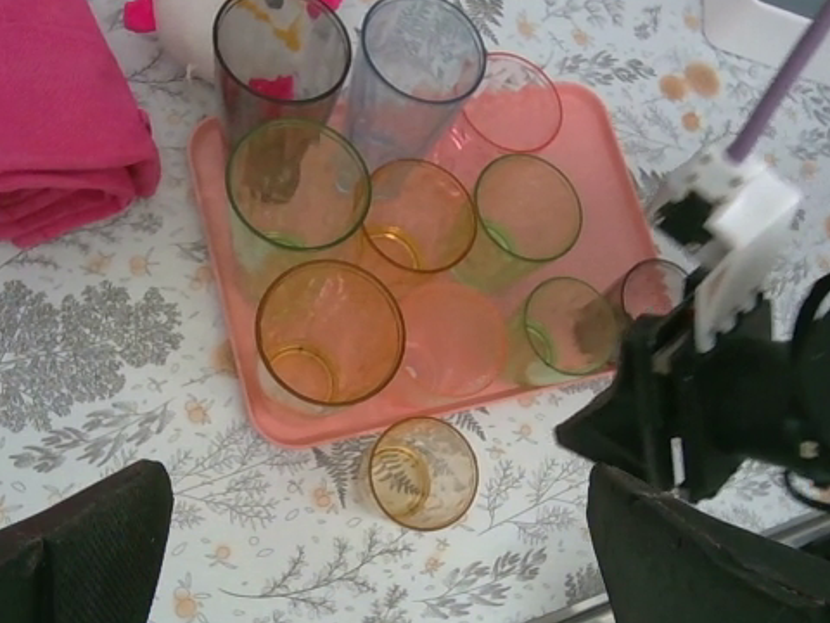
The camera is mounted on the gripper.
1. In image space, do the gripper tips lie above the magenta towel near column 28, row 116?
No.
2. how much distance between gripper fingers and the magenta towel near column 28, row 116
It's 39.9 cm.
